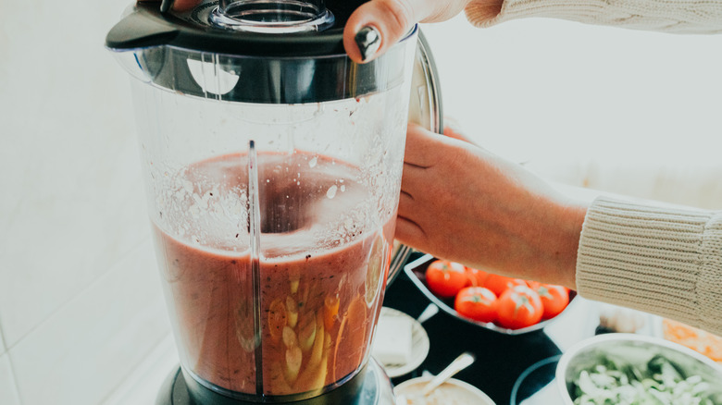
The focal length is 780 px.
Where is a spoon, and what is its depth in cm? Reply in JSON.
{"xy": [449, 372], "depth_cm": 99.4}
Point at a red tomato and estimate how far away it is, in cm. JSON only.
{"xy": [476, 303], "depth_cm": 110.6}
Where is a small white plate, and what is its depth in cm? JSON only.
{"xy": [415, 346], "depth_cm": 105.0}
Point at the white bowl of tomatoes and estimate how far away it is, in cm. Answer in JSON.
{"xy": [488, 295], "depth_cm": 113.3}
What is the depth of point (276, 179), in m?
0.667
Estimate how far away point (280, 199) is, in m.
0.662
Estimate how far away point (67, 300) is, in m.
0.811
